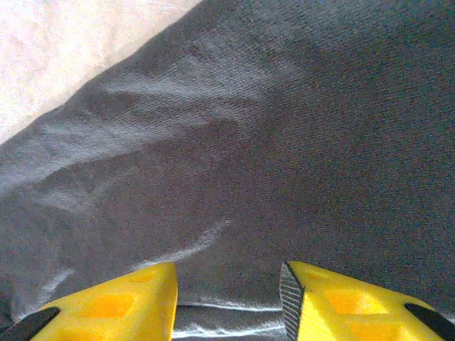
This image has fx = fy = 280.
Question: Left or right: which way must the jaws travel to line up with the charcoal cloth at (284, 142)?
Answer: right

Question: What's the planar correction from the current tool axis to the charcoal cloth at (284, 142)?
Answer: 0.020 m to the right, 0.038 m up

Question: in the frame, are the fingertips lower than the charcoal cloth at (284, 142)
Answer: yes

